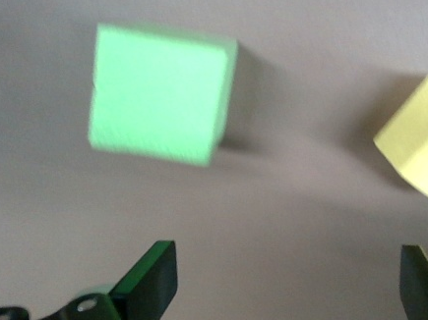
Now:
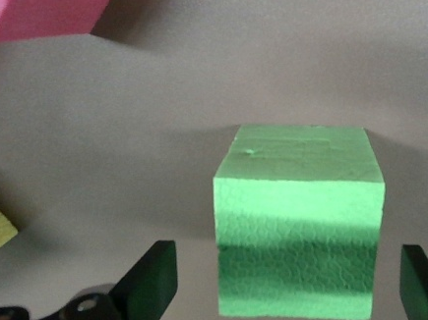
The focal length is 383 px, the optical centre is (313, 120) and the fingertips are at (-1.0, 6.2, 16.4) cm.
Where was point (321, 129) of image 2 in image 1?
[201, 31]
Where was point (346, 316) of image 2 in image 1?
[189, 158]
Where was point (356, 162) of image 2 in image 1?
[214, 42]
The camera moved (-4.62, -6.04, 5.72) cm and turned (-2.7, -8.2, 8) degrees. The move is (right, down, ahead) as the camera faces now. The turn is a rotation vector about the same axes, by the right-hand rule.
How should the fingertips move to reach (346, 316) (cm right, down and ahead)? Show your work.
Match in image 1: (189, 158)
Lens distortion: small
Without the rotation = (189, 158) rotated by (2.7, 8.2, -8) degrees = (252, 151)
Parallax in y = 151 - 316 = -165 px
Pixels from centre = 151 - 120 = 31 px
Depth = (focal length * move down - pixels from centre * move ahead) / parallax = (383 * (-6.04) - 31 * 5.72) / (-165) = (-2313.32 - 177.32) / (-165) = -2490.64 / (-165) = 15.1 cm
Right of the camera = (x - centre x) * depth / focal length = (346 - 313) * 15.1 / 383 = 1.3 cm
Down from the camera = (y - centre y) * depth / focal length = (316 - 120) * 15.1 / 383 = 7.7 cm
Offset = (right, down, depth) - fingertips = (1.3, 7.7, 15.1) - (-1.0, 6.2, 16.4) = (2.3, 1.5, -1.3) cm
Between the fingers? maybe
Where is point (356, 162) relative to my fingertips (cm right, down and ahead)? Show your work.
Match in image 1: (214, 42)
Lens distortion: small
Without the rotation = (214, 42) rotated by (2.7, 8.2, -8) degrees = (259, 36)
Parallax in y = 36 - 162 = -126 px
Pixels from centre = 36 - 120 = -84 px
Depth = (focal length * move down - pixels from centre * move ahead) / parallax = (383 * (-6.04) - (-84) * 5.72) / (-126) = (-2313.32 - (-480.48)) / (-126) = -1832.84 / (-126) = 14.5 cm
Right of the camera = (x - centre x) * depth / focal length = (356 - 313) * 14.5 / 383 = 1.6 cm
Down from the camera = (y - centre y) * depth / focal length = (162 - 120) * 14.5 / 383 = 1.6 cm
Offset = (right, down, depth) - fingertips = (1.6, 1.6, 14.5) - (-1.0, 6.2, 16.4) = (2.6, -4.6, -1.9) cm
Between the fingers? no
